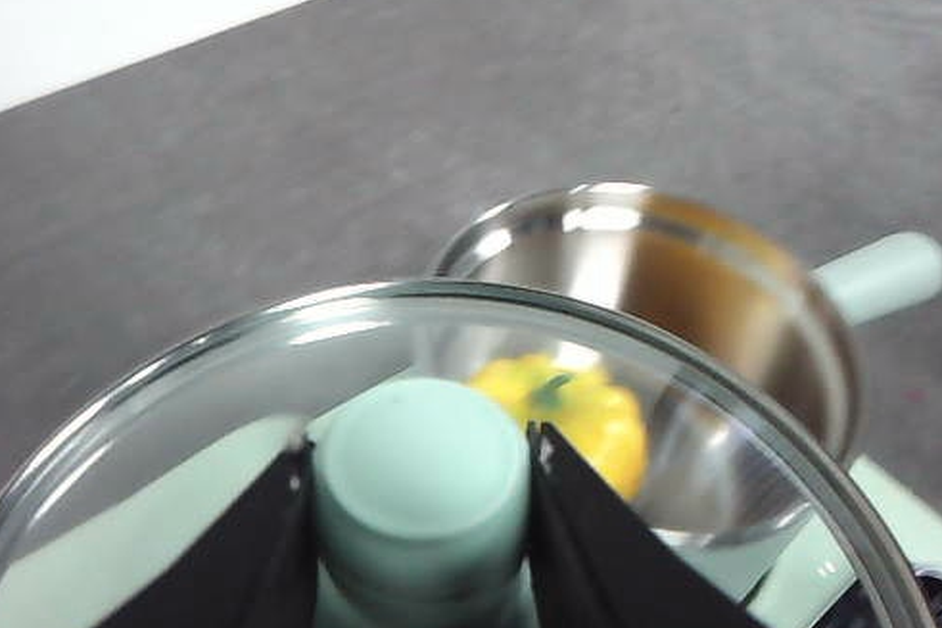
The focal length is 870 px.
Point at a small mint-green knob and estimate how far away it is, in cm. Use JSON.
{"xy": [419, 459], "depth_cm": 11.0}
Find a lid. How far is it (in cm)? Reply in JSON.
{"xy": [45, 561], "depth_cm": 15.2}
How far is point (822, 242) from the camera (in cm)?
55.1
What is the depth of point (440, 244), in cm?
53.5
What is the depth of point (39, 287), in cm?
49.7
